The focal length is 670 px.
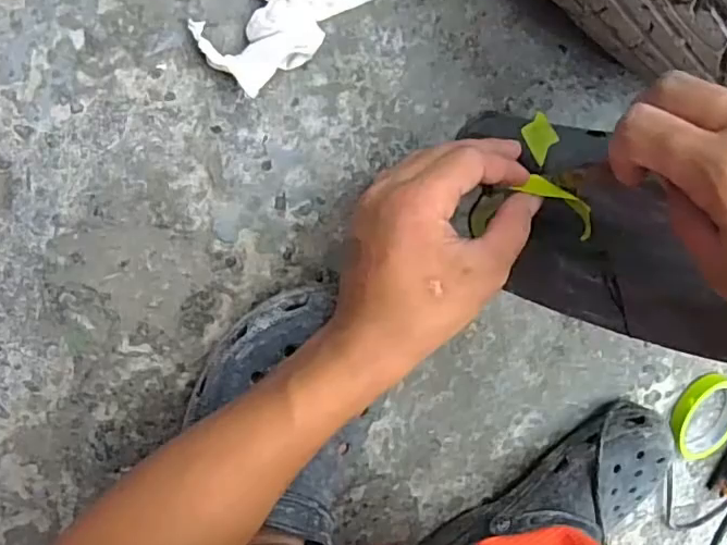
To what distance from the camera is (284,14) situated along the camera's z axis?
35.1 cm

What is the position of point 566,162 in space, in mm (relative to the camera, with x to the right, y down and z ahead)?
(109, -64, 355)

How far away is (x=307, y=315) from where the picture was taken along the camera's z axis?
0.381 metres

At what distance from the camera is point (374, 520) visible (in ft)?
1.670

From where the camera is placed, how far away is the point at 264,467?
0.305 m

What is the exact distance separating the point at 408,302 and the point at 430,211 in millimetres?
45

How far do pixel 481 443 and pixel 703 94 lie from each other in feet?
1.207

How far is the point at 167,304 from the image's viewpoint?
15.62 inches

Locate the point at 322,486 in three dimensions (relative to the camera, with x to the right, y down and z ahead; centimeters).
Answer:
(-2.4, 12.7, 38.3)

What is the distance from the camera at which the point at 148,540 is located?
0.271 meters

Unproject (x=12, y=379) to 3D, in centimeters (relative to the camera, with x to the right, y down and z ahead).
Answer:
(-21.7, 5.5, 37.0)

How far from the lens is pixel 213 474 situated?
29.6 centimetres

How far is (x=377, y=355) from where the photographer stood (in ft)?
1.060

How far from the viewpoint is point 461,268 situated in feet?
1.068
